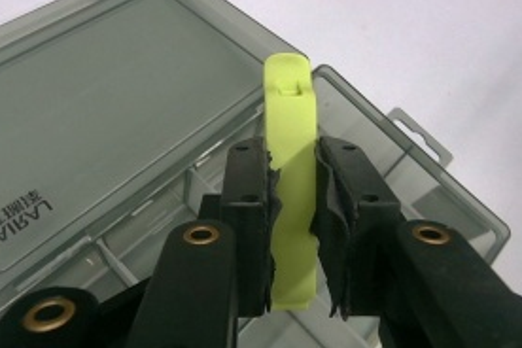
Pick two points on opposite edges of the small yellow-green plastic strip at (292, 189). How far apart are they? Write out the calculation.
True size ~ 6.1 cm
Endpoints: (288, 53), (297, 308)
Size in pixels = sqrt((297 - 288)**2 + (308 - 53)**2) = 255 px
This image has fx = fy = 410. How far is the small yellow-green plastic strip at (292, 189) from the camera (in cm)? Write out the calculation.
Distance = focal length * true size / size in pixels = 410 * 6.1 / 255 = 9.8 cm
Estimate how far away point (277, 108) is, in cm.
9.1
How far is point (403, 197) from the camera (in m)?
0.233
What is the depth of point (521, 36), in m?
0.331
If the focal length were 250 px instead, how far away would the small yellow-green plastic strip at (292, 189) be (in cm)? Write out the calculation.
Distance = focal length * true size / size in pixels = 250 * 6.1 / 255 = 6.0 cm
